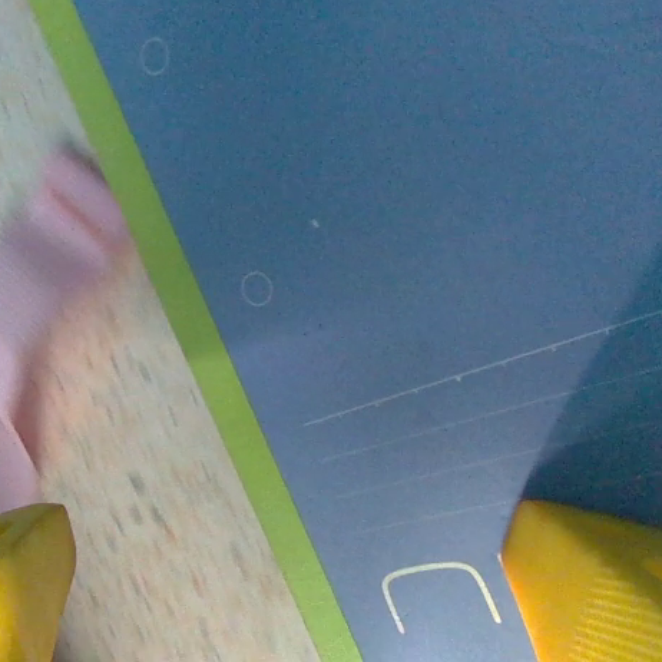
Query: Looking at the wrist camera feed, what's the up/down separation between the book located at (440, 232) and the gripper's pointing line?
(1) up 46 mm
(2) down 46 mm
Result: (1) up 46 mm
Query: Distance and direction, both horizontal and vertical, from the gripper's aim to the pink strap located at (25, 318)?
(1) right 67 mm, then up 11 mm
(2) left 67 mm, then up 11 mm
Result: (2) left 67 mm, then up 11 mm
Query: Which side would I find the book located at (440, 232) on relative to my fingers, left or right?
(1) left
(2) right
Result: (2) right
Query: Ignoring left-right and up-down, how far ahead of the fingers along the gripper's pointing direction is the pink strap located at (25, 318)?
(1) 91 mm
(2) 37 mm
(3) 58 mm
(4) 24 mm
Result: (3) 58 mm
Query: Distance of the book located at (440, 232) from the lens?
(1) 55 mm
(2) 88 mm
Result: (2) 88 mm
